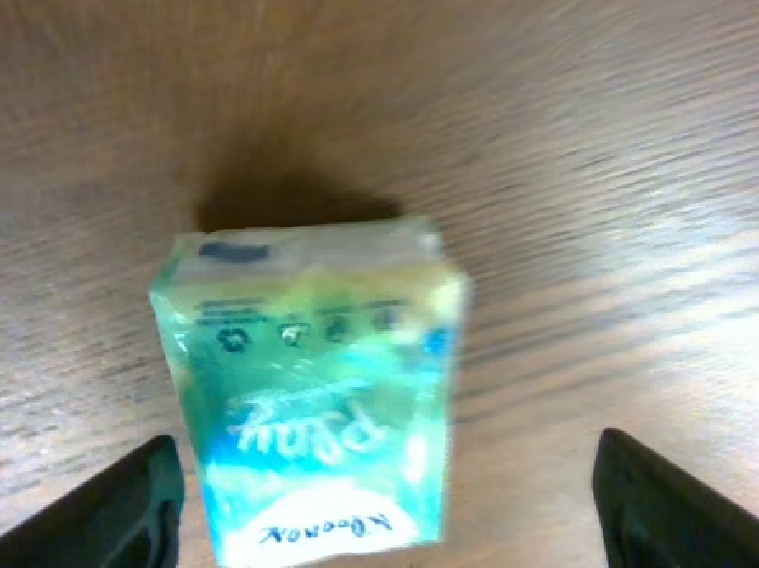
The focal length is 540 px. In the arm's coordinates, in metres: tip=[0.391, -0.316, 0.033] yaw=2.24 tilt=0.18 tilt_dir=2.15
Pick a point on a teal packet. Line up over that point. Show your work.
Teal packet: at (311, 311)
Where the gripper would land: (380, 438)
Offset right in the image ≈ -0.011 m
Offset up in the image ≈ 0.029 m
Image right, in the arm's axes = (cos(yaw), sin(yaw)) = (cos(2.24), sin(2.24)) = (-0.620, 0.784)
Image up, in the arm's axes = (-sin(yaw), cos(yaw)) = (-0.784, -0.620)
Move = offset right × image right + offset up × image up = -0.011 × (-0.620, 0.784) + 0.029 × (-0.784, -0.620) = (-0.016, -0.027) m
Target = tip + move = (0.391, -0.316) + (-0.016, -0.027) = (0.375, -0.343) m
Length of the move = √((-0.016)² + (-0.027)²) = 0.031 m
Lined up to begin with (within 0.02 m)? 0.031 ≥ 0.02, so no
